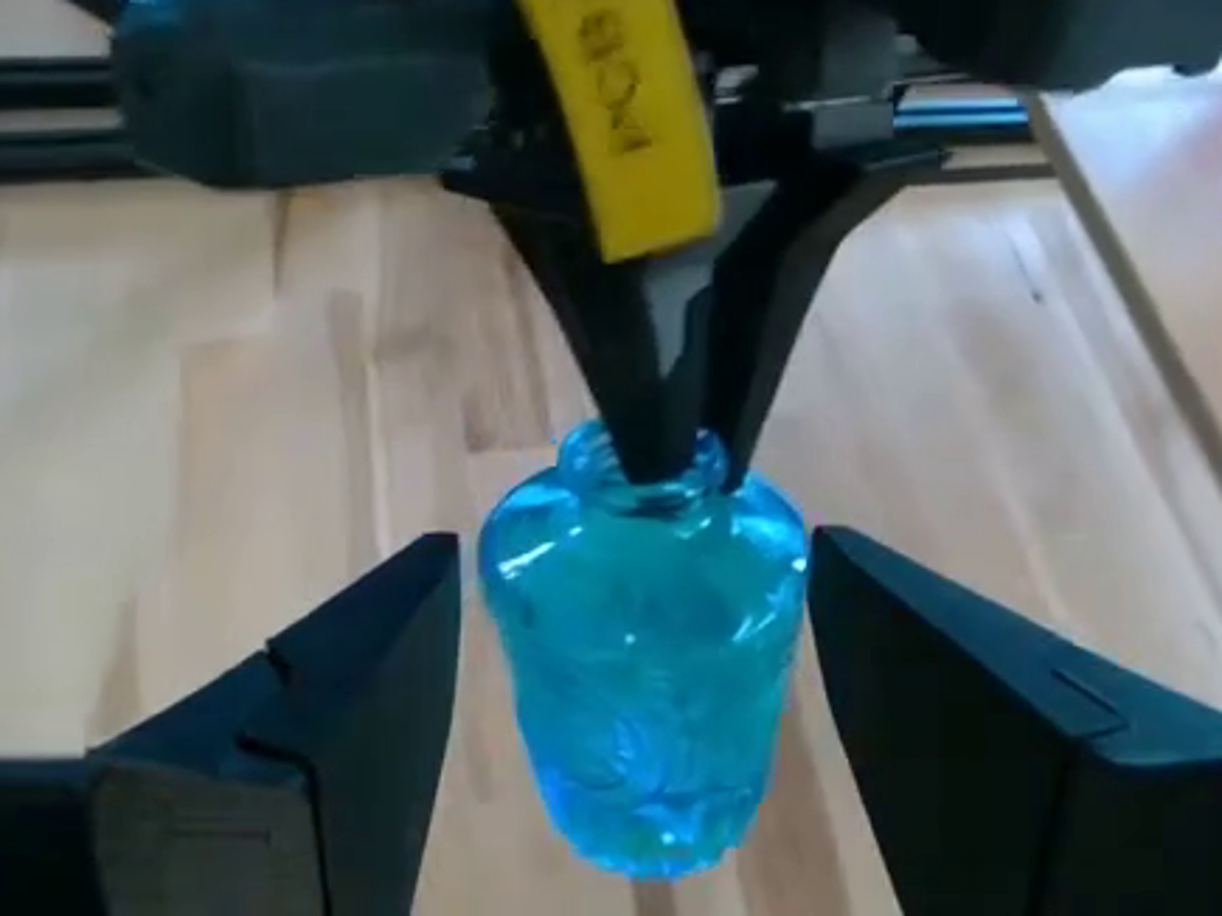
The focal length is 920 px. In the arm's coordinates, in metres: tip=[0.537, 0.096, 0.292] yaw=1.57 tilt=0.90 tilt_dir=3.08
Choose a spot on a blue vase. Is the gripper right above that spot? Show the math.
Blue vase: at (641, 574)
Where the gripper would land: (574, 709)
Gap right in the image ≈ 0.012 m
Gap up in the image ≈ 0.021 m
Image right, in the arm's axes = (cos(yaw), sin(yaw)) = (cos(1.57), sin(1.57)) = (0.001, 1.000)
Image up, in the arm's axes = (-sin(yaw), cos(yaw)) = (-1.000, 0.001)
Move = gap right * image right + gap up * image up = 0.012 * (0.001, 1.000) + 0.021 * (-1.000, 0.001) = (-0.021, 0.012) m
Target = tip + move = (0.537, 0.096) + (-0.021, 0.012) = (0.516, 0.108) m
Distance to move = sqrt((-0.021)^2 + 0.012^2) = 0.024 m
Lined up (within 0.02 m)? 0.024 >= 0.02, so no
